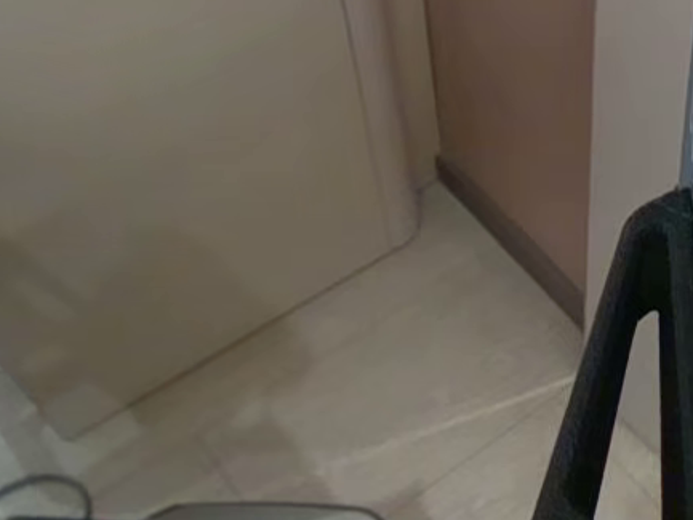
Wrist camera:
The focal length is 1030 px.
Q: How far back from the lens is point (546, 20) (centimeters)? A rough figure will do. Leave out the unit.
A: 88
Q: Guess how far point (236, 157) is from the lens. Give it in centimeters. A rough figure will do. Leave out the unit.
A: 102
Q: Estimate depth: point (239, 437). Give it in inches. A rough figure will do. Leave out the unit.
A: 43
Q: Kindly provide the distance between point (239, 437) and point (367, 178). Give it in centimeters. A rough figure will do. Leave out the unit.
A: 30
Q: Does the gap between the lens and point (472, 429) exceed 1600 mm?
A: No
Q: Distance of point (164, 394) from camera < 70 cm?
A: No
